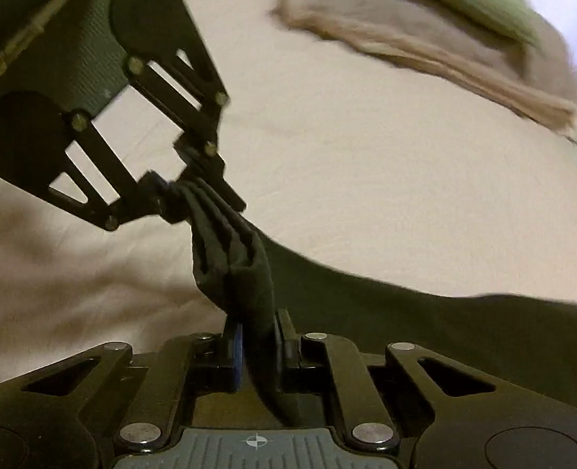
### Need depth of point (x=265, y=213) from the camera. (Unit: cm)
Maybe 33.8 cm.

### Tell me which of point (x=150, y=164) and point (x=58, y=353) is more distant from the lens.
Farther: point (x=150, y=164)

### Tell me how far into the scene point (x=212, y=321) sits, measured from the camera. (Unit: cm)
Around 25.9 cm.

### how far between point (x=58, y=353) and point (x=99, y=409)
(Unit: cm)
Around 19.7 cm, point to point.

### Which has more distance from the camera: point (x=547, y=152) or point (x=99, y=409)?
Point (x=547, y=152) is further away.

### I want to know how far point (x=456, y=64) is from the camera. (Unit: cm)
I'd say 68.3 cm.

### What is the true 3D distance from point (x=212, y=321) to point (x=265, y=213) in cm?
The distance is about 11.5 cm.

### Could you tell me how far apart point (x=150, y=164) and point (x=456, y=64) really are in cm?
Roughly 64.4 cm.

